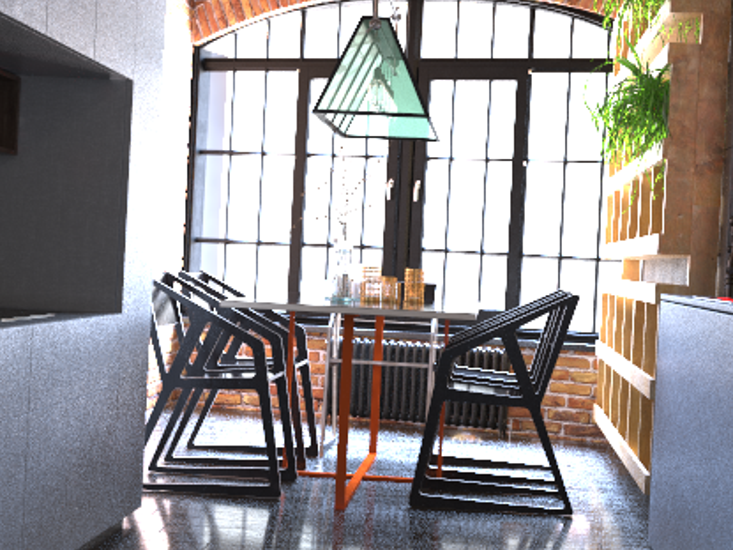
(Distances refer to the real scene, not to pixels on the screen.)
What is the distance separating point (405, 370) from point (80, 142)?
3.93 metres

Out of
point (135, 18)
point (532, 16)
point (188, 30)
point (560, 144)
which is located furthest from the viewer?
point (560, 144)

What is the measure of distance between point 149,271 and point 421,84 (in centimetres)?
392

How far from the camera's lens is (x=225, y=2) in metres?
9.16

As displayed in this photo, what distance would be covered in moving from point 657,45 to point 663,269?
1323mm

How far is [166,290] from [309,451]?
1.53 metres

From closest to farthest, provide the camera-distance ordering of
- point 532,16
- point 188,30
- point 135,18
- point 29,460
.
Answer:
point 29,460 → point 135,18 → point 532,16 → point 188,30

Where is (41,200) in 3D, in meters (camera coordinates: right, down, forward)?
(-1.01, -0.23, 4.86)

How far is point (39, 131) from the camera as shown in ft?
16.0

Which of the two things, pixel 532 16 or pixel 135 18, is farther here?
pixel 532 16

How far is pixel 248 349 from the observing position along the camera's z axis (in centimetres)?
914

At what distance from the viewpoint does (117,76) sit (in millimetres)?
4766

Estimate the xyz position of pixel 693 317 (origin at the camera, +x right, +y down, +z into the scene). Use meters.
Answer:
(0.91, 0.12, 4.35)

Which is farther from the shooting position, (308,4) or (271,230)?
(271,230)

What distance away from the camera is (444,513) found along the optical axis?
5677 mm

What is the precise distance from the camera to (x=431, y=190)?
45.9m

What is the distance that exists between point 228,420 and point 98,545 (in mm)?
3769

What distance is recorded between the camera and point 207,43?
930 cm

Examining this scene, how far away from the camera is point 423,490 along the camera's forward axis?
6226 millimetres

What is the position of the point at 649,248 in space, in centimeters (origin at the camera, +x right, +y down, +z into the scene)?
(102, -10, 565)

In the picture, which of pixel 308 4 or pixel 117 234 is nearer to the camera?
pixel 117 234

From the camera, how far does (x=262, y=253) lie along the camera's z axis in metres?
45.6

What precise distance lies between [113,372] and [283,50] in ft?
136
